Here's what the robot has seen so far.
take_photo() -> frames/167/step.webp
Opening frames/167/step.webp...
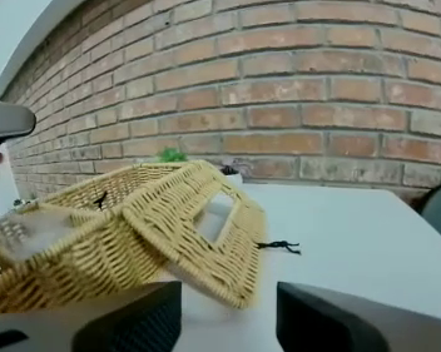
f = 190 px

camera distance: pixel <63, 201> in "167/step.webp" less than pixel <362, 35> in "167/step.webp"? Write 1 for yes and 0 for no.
1
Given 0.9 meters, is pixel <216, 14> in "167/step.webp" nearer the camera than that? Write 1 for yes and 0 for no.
1
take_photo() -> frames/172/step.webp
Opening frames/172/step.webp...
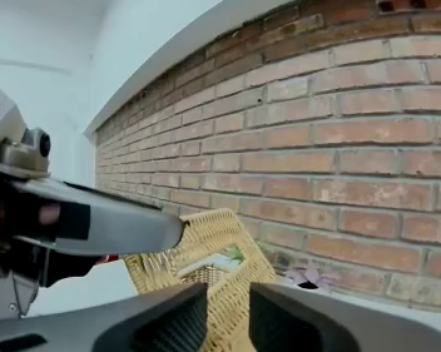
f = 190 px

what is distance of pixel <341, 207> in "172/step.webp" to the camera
0.322 meters
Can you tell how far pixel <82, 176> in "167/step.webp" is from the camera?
0.707 meters
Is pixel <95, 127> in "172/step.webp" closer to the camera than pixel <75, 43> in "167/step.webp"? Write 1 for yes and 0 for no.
0
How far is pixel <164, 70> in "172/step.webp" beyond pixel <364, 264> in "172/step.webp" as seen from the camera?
0.441 meters
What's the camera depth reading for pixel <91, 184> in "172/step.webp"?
1.751 meters
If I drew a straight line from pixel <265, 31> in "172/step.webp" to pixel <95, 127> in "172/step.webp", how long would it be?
1.622 meters
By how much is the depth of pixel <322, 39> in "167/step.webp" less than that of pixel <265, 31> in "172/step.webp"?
0.135 meters
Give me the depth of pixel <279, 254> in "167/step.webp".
0.193 meters
